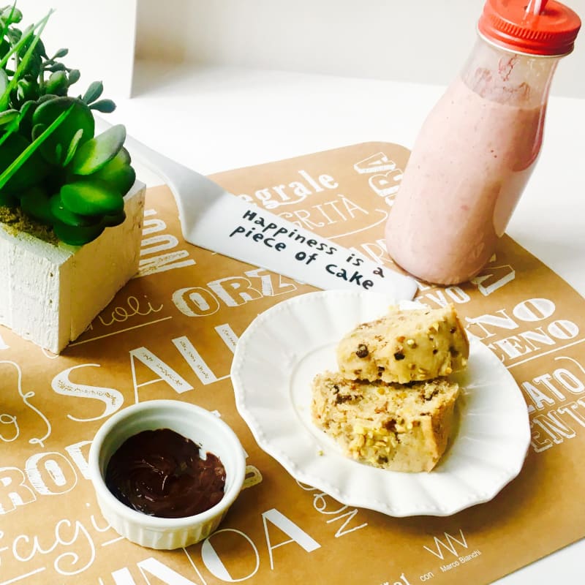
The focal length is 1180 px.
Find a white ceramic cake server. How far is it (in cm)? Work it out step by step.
Position in the image: (263, 232)
Opposite edges: (96, 121), (410, 298)
Size in pixels = sqrt((410 - 96)^2 + (298 - 121)^2) = 360 px
Real size ≈ 21.7 cm
Distance from the camera = focal length * real size / size in pixels = 1180 * 21.7 / 360 = 71.1 cm
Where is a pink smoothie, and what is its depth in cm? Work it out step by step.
Position in the image: (463, 180)
Opposite edges: (418, 277), (523, 84)
Size in pixels = sqrt((523 - 418)^2 + (277 - 84)^2) = 220 px
Real size ≈ 12.4 cm
Distance from the camera = focal length * real size / size in pixels = 1180 * 12.4 / 220 = 66.5 cm
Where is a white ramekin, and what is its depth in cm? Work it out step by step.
Position in the image: (189, 429)
Opposite edges: (140, 543), (190, 404)
Size in pixels = sqrt((190 - 140)^2 + (543 - 404)^2) = 148 px
Real size ≈ 6.7 cm
Distance from the camera = focal length * real size / size in pixels = 1180 * 6.7 / 148 = 53.4 cm
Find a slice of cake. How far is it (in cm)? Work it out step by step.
Position in the image: (387, 420)
Opposite edges: (311, 406), (451, 431)
Size in pixels = sqrt((451 - 311)^2 + (431 - 406)^2) = 142 px
Real size ≈ 6.9 cm
Distance from the camera = focal length * real size / size in pixels = 1180 * 6.9 / 142 = 57.3 cm
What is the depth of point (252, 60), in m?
0.900
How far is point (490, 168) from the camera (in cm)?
64.7
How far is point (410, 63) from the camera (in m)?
0.929
